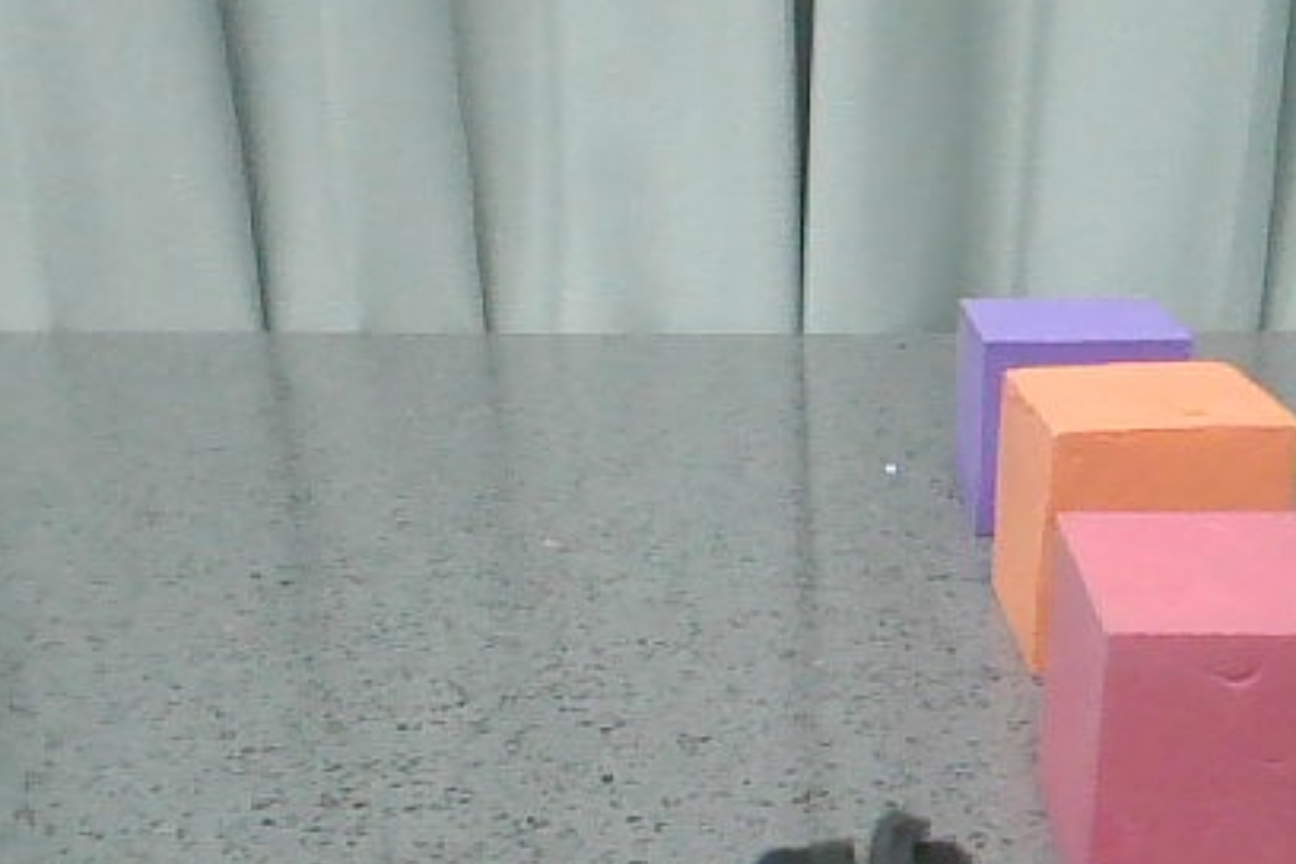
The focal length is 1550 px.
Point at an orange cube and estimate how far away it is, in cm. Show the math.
Pixel: (1126, 433)
Edges: (994, 541), (1248, 378)
Apparent size = √((1248 − 994)² + (541 − 378)²) = 302 px
Physical size ≈ 7.5 cm
Distance from the camera = focal length × physical size / apparent size = 1550 × 7.5 / 302 = 38.5 cm
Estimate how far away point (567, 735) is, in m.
0.345
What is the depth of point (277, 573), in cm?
43.5
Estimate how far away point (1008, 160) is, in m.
0.697
